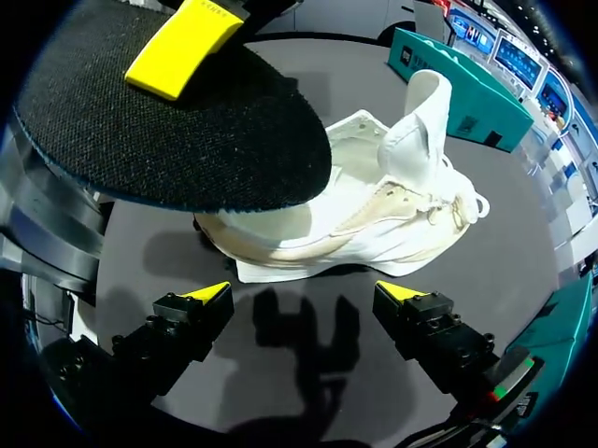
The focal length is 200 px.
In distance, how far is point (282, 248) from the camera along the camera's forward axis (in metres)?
0.113

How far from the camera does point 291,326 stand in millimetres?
163

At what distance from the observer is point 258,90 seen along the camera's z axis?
0.226ft

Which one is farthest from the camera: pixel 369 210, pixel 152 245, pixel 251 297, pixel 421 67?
pixel 421 67

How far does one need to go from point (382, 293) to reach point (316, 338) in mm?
98

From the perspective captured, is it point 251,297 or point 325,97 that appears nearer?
point 251,297

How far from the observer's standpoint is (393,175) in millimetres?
93

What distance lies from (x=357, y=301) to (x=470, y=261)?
166 mm

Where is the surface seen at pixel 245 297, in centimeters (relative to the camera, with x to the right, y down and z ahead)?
(-5.7, 8.0, 17.5)

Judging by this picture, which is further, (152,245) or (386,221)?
(152,245)

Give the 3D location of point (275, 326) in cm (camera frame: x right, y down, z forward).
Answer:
(-2.6, 10.4, 16.3)

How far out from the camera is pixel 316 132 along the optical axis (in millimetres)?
94

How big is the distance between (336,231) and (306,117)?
0.205 ft

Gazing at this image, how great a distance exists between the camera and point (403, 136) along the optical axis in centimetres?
7.7

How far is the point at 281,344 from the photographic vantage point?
155mm

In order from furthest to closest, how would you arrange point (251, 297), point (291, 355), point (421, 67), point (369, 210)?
point (421, 67)
point (251, 297)
point (291, 355)
point (369, 210)

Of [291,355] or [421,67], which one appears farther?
[421,67]

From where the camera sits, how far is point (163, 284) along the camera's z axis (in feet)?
0.577

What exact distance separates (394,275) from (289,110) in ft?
0.573

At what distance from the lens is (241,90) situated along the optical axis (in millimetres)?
63

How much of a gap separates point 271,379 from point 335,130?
0.222m

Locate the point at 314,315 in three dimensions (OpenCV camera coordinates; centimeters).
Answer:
(1.0, 9.5, 16.8)

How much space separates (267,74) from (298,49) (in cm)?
63.9
